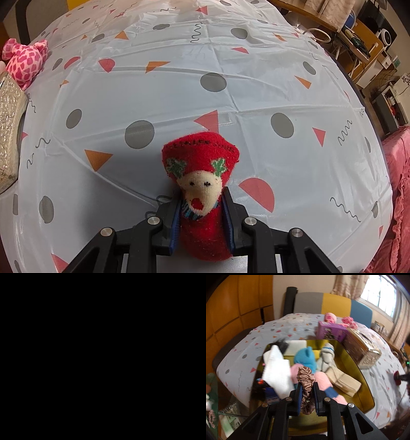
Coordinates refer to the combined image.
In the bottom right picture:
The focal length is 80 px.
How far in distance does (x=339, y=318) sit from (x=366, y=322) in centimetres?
50.2

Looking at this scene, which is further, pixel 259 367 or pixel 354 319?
pixel 354 319

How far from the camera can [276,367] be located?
0.166 meters

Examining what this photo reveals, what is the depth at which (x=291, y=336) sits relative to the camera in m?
0.400

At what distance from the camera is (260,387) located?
15.3 cm

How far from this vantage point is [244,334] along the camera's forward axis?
483mm

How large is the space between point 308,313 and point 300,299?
0.249 metres

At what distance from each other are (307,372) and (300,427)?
0.130 meters

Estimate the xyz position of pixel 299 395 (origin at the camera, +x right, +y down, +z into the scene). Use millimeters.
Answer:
(-9, 36, 83)

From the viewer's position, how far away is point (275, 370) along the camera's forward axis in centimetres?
15.8

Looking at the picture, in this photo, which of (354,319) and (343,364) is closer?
(343,364)

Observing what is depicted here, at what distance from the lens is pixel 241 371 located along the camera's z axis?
228 mm

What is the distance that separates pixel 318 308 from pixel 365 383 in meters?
1.006

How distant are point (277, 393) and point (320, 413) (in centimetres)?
9.7

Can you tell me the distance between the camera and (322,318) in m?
0.655

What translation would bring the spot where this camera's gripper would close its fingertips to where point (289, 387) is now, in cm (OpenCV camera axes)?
(-3.8, 1.6, 2.9)

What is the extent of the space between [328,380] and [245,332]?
764mm

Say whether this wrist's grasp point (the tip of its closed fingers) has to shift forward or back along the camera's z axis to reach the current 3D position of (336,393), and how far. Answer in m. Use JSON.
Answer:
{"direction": "forward", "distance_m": 0.032}

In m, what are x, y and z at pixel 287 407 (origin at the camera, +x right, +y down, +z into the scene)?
(-0.019, 0.042, 0.065)

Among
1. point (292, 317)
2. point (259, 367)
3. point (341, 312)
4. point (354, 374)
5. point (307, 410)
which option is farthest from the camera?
point (341, 312)

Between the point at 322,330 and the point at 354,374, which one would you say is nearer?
the point at 354,374

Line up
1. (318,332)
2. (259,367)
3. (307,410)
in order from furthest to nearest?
(318,332) > (259,367) > (307,410)

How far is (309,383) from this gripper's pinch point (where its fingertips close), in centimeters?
2.0

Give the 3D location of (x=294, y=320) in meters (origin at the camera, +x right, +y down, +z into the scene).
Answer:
(-0.108, -0.355, 0.565)

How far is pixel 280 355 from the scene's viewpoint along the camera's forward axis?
19.6cm

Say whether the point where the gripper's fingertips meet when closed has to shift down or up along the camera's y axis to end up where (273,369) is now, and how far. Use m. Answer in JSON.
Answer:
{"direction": "up", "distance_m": 0.022}

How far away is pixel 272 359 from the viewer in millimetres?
165
